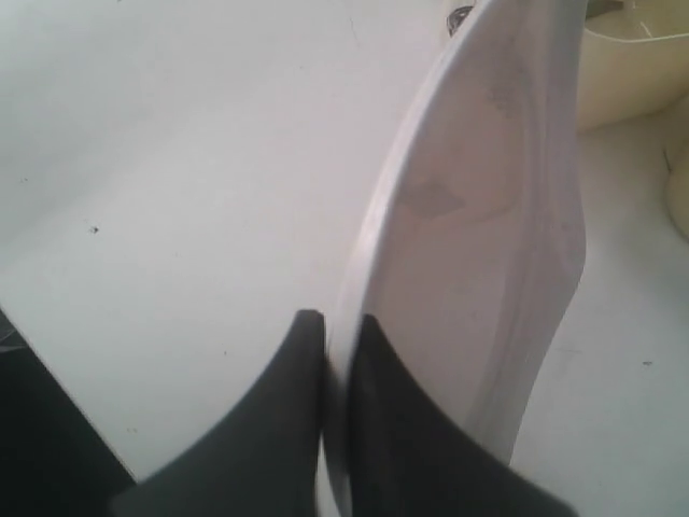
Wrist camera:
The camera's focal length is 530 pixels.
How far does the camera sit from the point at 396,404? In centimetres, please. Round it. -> 9
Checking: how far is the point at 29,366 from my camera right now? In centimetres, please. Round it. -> 37
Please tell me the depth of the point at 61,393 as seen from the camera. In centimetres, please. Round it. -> 37
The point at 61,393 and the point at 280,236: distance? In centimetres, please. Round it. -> 19
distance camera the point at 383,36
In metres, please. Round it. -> 0.55
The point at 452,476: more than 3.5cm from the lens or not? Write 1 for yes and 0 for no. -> 1
